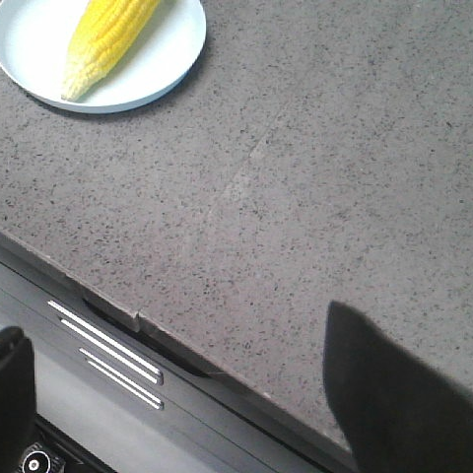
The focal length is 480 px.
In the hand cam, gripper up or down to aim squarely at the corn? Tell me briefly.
I'd say up.

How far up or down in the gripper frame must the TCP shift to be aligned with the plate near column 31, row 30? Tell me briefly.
0.081 m up in the tool frame.

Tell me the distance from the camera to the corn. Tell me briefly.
It's roughly 0.390 m from the lens.

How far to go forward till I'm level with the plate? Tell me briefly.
The plate: 0.371 m.

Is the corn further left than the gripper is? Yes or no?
yes

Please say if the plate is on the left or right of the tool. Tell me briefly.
I'd say left.

